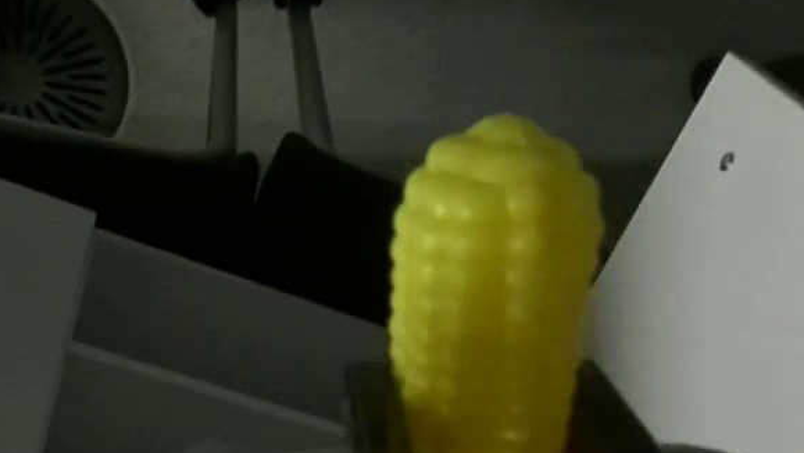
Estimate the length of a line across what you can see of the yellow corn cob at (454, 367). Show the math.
True size ≈ 2.8 cm
Edge pixels: (389, 359), (574, 384)
Apparent size = sqrt((574 - 389)^2 + (384 - 359)^2) = 187 px
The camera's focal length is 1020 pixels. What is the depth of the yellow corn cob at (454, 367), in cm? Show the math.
Distance = focal length * true size / apparent size = 1020 * 2.8 / 187 = 15.3 cm
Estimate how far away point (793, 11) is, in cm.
103.0
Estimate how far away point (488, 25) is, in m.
1.032
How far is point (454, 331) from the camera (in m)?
0.146
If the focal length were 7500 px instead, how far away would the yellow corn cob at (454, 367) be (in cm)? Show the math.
Distance = focal length * true size / apparent size = 7500 * 2.8 / 187 = 112.3 cm
